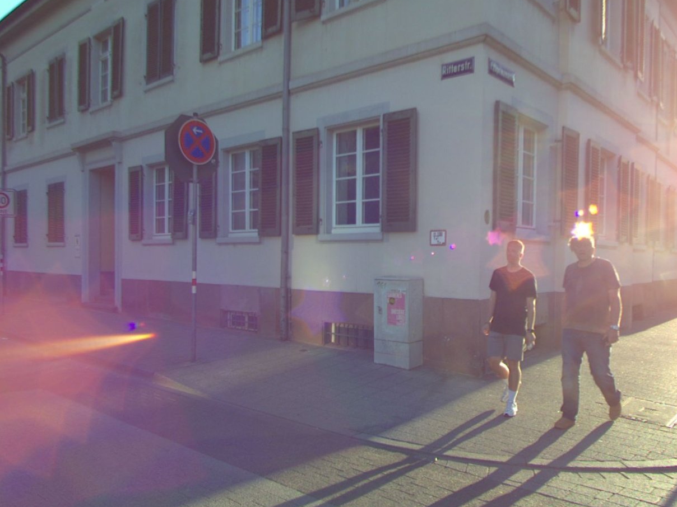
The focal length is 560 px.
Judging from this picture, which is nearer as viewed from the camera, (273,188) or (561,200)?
(561,200)

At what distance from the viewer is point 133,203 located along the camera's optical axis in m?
12.8

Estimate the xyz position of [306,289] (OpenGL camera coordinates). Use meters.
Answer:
(-0.50, -0.56, -8.92)

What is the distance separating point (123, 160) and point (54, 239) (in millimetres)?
4393

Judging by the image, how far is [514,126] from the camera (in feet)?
23.8

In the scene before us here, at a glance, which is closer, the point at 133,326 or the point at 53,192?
the point at 133,326

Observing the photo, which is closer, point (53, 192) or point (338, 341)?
point (338, 341)

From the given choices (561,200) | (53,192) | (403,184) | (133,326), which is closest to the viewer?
(403,184)

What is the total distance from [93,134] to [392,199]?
32.3 ft

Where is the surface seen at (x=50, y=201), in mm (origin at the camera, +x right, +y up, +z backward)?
(-8207, 1436, -16300)

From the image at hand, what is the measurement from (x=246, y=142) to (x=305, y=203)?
1986 millimetres

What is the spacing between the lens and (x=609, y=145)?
1004cm

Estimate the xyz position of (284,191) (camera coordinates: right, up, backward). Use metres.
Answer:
(-0.87, 0.98, -9.15)

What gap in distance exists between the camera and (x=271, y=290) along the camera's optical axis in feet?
31.2

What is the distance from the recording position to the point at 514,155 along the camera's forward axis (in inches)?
286

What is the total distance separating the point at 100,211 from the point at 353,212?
8.64 meters

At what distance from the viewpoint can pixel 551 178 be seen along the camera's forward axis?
331 inches

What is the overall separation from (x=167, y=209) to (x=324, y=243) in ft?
16.7

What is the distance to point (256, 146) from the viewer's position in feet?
33.2

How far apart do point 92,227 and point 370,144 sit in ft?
29.7

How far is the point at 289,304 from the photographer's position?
9.20m

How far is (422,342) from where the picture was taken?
7316 millimetres

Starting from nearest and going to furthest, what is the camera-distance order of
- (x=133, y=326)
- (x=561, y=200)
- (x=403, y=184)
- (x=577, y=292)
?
(x=577, y=292) → (x=403, y=184) → (x=561, y=200) → (x=133, y=326)
